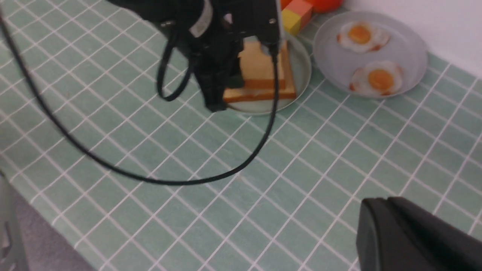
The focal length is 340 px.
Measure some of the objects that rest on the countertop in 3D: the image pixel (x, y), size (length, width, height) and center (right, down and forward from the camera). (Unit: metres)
gray plate: [405, 48], [0.188, 0.165, 0.021], [0.223, -0.146, 0.595] m

